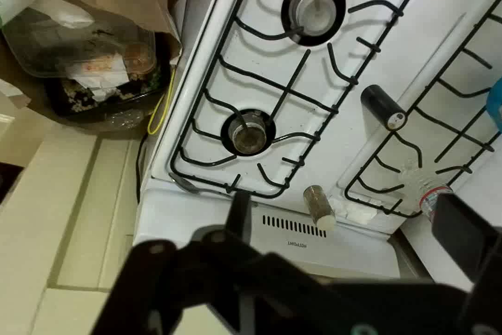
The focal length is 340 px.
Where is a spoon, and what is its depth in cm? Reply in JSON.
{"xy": [184, 183], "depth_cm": 61.0}
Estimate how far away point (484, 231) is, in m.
0.12
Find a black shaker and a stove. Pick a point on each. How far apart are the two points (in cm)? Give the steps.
Black shaker: at (380, 104), depth ≈ 55.2 cm
Stove: at (330, 158), depth ≈ 65.9 cm
Gap across the image ≈ 10.6 cm
Depth gap = 65.9 - 55.2 = 10.7 cm
Total distance = √(gap across the image² + depth gap²) = √(10.6² + 10.7²) = 15.1 cm
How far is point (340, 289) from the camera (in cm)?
9.1
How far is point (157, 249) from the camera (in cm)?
10.6
